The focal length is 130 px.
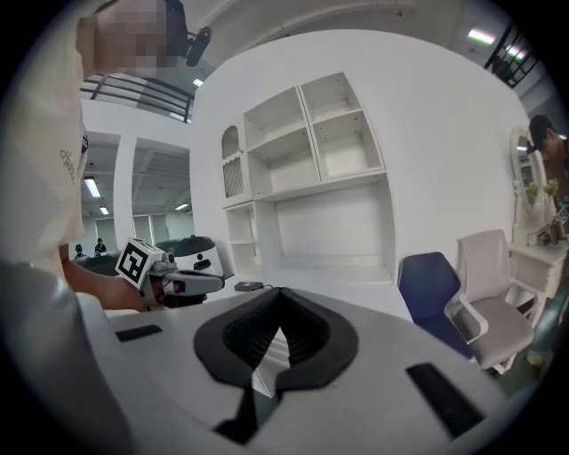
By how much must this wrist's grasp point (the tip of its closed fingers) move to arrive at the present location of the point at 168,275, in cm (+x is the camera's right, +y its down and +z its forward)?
(-18.0, 3.2, 6.7)

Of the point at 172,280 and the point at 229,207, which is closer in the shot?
the point at 172,280

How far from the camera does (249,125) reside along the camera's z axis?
2.653 ft

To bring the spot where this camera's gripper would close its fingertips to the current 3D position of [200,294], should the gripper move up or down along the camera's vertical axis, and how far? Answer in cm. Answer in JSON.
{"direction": "down", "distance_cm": 6.8}

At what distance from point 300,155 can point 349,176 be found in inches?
17.89

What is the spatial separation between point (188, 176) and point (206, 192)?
212.4 centimetres

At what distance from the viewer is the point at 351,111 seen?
478 millimetres

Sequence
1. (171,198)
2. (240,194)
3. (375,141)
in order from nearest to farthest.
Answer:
1. (375,141)
2. (240,194)
3. (171,198)

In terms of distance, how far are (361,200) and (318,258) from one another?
456 mm

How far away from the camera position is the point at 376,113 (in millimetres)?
593

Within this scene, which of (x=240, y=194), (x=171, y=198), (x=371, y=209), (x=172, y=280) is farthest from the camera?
(x=171, y=198)

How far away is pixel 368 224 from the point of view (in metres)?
0.714

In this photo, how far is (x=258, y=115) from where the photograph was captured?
0.801 metres

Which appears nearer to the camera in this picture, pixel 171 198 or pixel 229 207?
pixel 229 207

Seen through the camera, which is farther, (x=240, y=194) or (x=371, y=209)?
(x=240, y=194)

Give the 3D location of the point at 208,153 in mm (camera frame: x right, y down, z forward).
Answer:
(-865, -834, 1356)

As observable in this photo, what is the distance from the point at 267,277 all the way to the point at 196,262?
1.982ft

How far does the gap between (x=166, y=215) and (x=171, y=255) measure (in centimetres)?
724.4

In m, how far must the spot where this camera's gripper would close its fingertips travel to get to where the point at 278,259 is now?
0.871

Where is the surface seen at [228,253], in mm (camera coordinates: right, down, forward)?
(-547, 302, 1308)

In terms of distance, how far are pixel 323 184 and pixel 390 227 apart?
376 millimetres

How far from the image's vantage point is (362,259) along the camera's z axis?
28.97 inches

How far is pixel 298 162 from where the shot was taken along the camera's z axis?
2.864 ft

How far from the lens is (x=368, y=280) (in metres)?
0.571

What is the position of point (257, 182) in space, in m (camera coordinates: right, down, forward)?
(-0.159, -0.267, 0.831)

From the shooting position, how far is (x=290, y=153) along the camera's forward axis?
87.6cm

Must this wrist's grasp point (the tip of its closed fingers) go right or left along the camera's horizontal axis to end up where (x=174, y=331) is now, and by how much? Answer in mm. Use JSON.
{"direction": "left", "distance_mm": 42}
